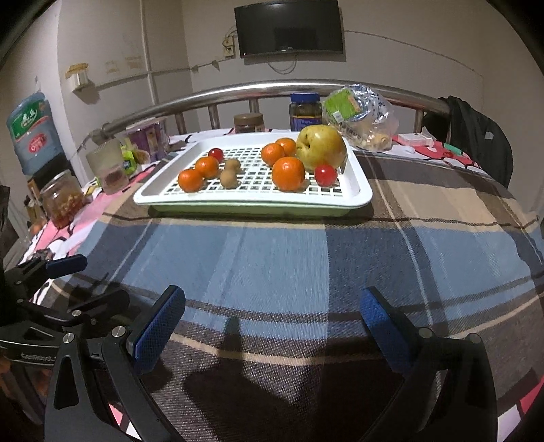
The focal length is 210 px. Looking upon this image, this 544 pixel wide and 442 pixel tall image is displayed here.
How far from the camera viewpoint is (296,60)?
1186 mm

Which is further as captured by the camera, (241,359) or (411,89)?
(411,89)

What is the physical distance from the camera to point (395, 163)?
343 mm

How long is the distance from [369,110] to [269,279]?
1.324ft

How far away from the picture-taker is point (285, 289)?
171mm

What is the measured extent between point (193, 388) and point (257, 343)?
6.1 cm

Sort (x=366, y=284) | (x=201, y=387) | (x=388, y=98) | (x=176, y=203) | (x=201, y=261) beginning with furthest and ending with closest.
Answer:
1. (x=388, y=98)
2. (x=176, y=203)
3. (x=201, y=261)
4. (x=366, y=284)
5. (x=201, y=387)

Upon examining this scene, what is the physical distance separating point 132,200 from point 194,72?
5.531ft

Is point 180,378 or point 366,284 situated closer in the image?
point 180,378

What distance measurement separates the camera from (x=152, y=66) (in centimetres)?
92.0

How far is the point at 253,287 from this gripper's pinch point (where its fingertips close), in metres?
0.050

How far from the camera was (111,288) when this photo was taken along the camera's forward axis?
0.574 feet

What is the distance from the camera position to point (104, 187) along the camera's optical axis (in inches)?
13.80

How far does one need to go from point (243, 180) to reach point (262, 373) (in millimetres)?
250

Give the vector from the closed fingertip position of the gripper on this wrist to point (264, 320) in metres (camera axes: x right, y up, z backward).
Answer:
(-0.006, -0.036, -0.021)

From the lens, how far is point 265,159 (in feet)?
1.029

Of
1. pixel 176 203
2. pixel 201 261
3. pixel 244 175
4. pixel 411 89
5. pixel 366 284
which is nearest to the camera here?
pixel 366 284

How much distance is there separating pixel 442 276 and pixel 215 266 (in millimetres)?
230

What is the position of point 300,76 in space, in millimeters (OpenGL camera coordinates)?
(229, 1137, -1271)

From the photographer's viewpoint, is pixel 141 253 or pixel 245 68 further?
pixel 245 68

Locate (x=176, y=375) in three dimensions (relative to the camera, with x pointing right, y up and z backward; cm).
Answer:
(-6.9, -11.0, -11.4)

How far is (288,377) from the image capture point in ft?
0.374

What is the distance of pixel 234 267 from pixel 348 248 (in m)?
0.112

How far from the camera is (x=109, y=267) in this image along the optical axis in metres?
0.199

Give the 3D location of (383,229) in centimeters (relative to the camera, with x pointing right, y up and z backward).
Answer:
(12.7, -0.3, -21.2)

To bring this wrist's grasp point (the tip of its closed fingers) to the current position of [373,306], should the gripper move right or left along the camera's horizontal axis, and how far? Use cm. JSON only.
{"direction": "right", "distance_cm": 5.1}

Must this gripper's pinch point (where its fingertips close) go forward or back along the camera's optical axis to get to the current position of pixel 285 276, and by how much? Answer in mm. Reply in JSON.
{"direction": "forward", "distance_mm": 52}
